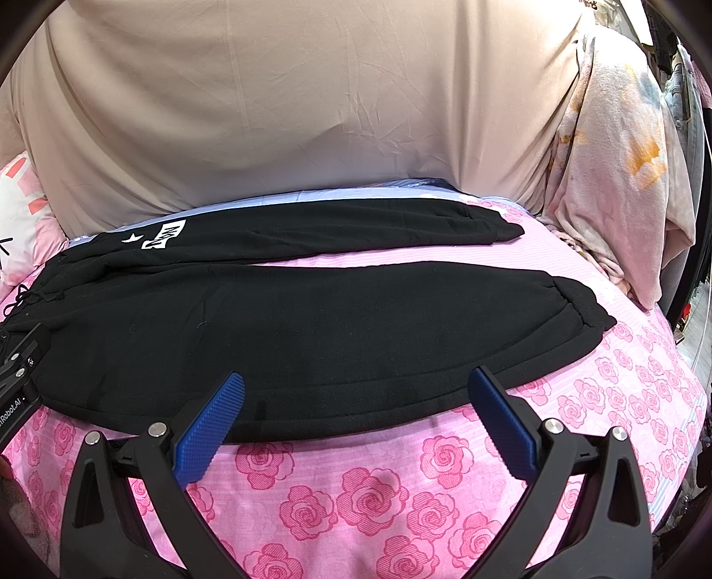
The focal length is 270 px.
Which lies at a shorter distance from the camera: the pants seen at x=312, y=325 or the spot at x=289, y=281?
The pants seen at x=312, y=325 are closest.
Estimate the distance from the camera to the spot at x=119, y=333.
Maybe 17.4 centimeters.
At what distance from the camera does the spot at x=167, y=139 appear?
It's about 35.4 centimeters away.
